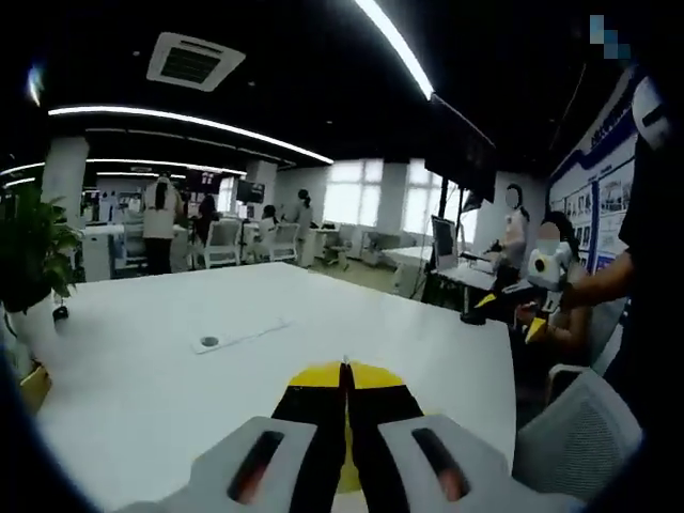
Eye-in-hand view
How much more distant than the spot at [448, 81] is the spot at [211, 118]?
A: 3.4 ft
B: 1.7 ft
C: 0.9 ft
A

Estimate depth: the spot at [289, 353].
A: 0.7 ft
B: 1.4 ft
B

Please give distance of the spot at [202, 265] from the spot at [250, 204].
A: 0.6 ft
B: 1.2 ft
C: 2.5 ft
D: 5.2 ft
D

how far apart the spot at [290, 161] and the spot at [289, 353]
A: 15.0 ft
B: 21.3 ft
B

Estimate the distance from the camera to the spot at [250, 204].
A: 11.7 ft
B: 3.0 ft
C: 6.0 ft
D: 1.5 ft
A

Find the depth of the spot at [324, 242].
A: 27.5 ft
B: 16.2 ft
B

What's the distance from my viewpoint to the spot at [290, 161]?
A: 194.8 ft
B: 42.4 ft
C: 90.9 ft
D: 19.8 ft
D

